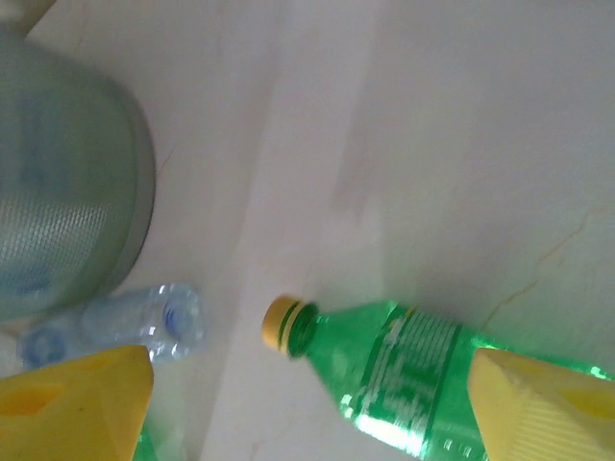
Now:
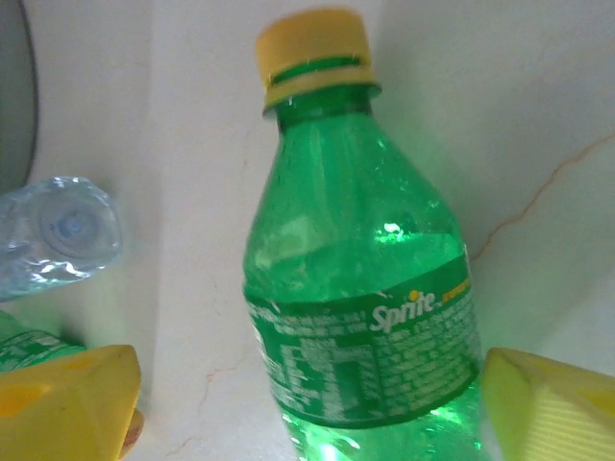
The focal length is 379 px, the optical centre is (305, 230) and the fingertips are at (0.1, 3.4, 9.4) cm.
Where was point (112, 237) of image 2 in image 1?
[197, 330]
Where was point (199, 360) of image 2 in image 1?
[248, 431]
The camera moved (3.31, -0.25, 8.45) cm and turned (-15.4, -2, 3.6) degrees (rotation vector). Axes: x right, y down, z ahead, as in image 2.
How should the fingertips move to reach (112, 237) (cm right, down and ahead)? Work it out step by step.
In image 1: (197, 330)
Lens distortion: small
With the camera's turn undone = (197, 330) rotated by (15.4, 2, -3.6) degrees = (218, 231)
Shift in x = 218 − 112 = 106 px
Pixels from centre = 218 − 305 = -87 px
Depth = (focal length × move right − pixels from centre × move ahead) / shift = (379 × 3.31 − (-87) × 8.45) / 106 = (1254.49 − (-735.15)) / 106 = 1989.64 / 106 = 18.8 cm
Right of the camera = (x − centre x) × depth / focal length = (112 − 305) × 18.8 / 379 = -9.6 cm
Down from the camera = (y − centre y) × depth / focal length = (237 − 230) × 18.8 / 379 = 0.3 cm
From the fingertips = (right, down, depth) − fingertips = (-9.6, 0.3, 18.8) − (0.1, 3.4, 9.4) = (-9.7, -3.1, 9.4) cm
If I closed now, would that point be between the fingertips? no
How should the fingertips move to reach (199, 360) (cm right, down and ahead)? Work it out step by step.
In image 1: (248, 431)
Lens distortion: small
With the camera's turn undone = (248, 431) rotated by (15.4, 2, -3.6) degrees = (275, 316)
Shift in x = 275 − 199 = 76 px
Pixels from centre = 275 − 305 = -30 px
Depth = (focal length × move right − pixels from centre × move ahead) / shift = (379 × 3.31 − (-30) × 8.45) / 76 = (1254.49 − (-253.5)) / 76 = 1507.99 / 76 = 19.8 cm
Right of the camera = (x − centre x) × depth / focal length = (199 − 305) × 19.8 / 379 = -5.5 cm
Down from the camera = (y − centre y) × depth / focal length = (360 − 230) × 19.8 / 379 = 6.8 cm
From the fingertips = (right, down, depth) − fingertips = (-5.5, 6.8, 19.8) − (0.1, 3.4, 9.4) = (-5.6, 3.4, 10.4) cm
If I closed now, would that point be between the fingertips? no
